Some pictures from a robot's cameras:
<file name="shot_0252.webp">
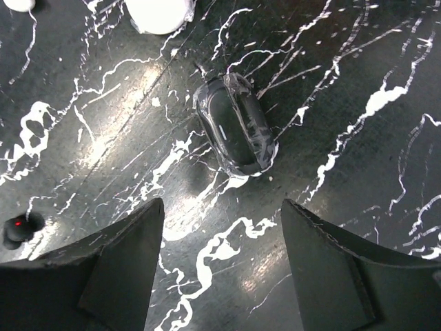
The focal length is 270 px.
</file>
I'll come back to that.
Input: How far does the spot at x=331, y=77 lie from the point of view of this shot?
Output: Roughly 179 millimeters.
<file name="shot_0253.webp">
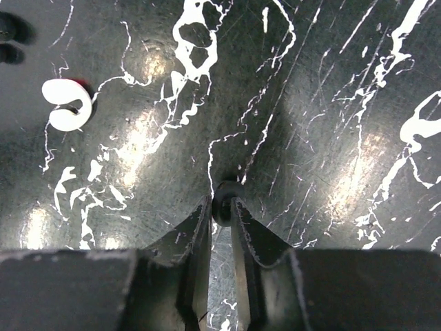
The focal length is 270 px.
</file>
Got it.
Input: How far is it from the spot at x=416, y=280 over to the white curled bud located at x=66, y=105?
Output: Roughly 173 millimeters in a straight line.
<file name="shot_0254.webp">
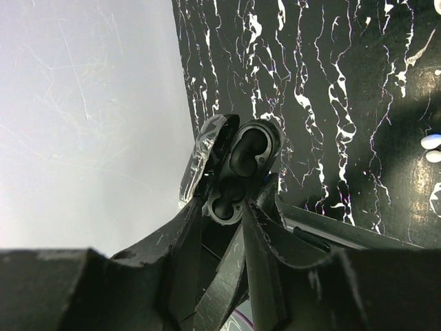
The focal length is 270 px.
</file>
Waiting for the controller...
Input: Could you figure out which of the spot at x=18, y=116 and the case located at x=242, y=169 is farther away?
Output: That would be the spot at x=18, y=116.
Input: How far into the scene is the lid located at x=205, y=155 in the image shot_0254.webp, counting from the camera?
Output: Maybe 140 millimeters.
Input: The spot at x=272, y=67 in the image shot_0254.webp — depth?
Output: 409 millimeters from the camera.
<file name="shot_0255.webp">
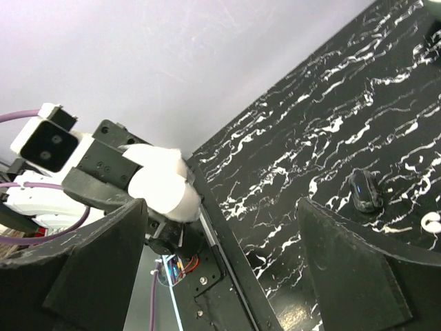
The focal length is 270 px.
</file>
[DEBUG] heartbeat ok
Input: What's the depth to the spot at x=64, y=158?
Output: 264 millimeters, roughly.
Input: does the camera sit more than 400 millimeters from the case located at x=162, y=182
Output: No
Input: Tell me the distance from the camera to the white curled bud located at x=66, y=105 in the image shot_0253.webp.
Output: Depth: 153 millimeters.
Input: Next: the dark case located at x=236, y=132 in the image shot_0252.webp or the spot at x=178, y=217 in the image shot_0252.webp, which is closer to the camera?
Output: It's the dark case located at x=236, y=132 in the image shot_0252.webp.
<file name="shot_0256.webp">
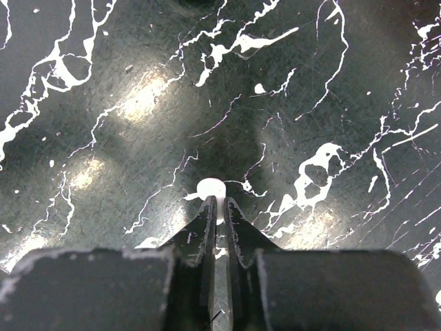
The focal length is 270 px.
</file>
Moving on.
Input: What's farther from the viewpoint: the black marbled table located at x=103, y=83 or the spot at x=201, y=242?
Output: The black marbled table located at x=103, y=83 is the more distant one.
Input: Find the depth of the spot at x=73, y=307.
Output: Estimated at 30 millimeters.
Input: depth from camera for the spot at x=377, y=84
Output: Looks like 155 millimeters.
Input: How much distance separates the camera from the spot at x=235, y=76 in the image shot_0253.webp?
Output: Estimated at 142 millimeters.
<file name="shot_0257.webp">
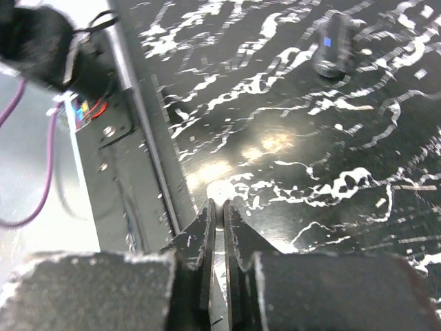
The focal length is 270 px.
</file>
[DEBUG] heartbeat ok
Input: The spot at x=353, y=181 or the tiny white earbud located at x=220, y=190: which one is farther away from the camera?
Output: Probably the spot at x=353, y=181.
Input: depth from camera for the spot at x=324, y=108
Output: It's roughly 307 millimeters from the lens.
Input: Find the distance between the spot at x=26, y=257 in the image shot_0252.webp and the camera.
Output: It's roughly 230 millimeters from the lens.
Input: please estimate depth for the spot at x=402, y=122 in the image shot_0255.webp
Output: Around 463 millimeters.
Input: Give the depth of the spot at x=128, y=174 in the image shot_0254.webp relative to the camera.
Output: Roughly 622 millimeters from the viewpoint.
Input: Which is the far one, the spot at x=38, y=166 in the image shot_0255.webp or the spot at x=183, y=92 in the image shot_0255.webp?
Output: Farther: the spot at x=183, y=92 in the image shot_0255.webp
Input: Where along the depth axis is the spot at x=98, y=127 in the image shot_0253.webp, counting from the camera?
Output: Its depth is about 157 millimeters.
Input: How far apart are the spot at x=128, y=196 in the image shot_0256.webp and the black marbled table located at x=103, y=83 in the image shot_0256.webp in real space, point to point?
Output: Roughly 68 millimeters in a straight line.
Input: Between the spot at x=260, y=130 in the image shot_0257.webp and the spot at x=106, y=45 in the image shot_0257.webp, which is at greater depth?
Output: I think the spot at x=106, y=45 in the image shot_0257.webp.
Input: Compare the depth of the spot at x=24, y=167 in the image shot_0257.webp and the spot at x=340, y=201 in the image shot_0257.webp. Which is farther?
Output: The spot at x=24, y=167 in the image shot_0257.webp is farther.
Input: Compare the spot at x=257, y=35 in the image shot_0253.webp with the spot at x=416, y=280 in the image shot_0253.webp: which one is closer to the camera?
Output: Looks like the spot at x=416, y=280 in the image shot_0253.webp.
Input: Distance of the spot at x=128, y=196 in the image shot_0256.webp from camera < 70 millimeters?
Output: No
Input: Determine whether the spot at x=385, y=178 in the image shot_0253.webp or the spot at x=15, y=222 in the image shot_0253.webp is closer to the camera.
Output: the spot at x=385, y=178 in the image shot_0253.webp
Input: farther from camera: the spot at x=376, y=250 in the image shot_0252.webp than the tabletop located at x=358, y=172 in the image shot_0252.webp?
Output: No
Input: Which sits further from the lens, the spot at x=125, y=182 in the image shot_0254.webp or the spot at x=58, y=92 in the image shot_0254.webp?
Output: The spot at x=125, y=182 in the image shot_0254.webp is more distant.
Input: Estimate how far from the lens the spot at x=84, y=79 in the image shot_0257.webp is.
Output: About 366 millimeters.
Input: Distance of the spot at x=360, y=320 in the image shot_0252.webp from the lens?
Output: Roughly 66 millimeters from the viewpoint.
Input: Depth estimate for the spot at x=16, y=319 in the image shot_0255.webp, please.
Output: The depth is 60 millimeters.
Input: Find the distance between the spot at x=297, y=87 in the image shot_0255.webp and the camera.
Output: 656 millimeters from the camera.
